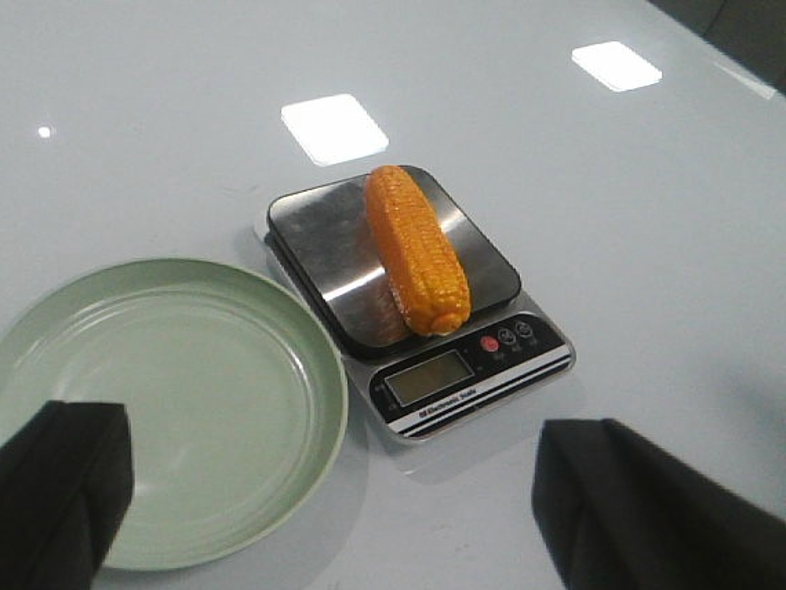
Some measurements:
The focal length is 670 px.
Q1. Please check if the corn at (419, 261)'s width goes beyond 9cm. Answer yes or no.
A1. no

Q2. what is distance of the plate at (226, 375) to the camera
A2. 40.6cm

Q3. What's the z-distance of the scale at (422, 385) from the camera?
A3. 40.3cm

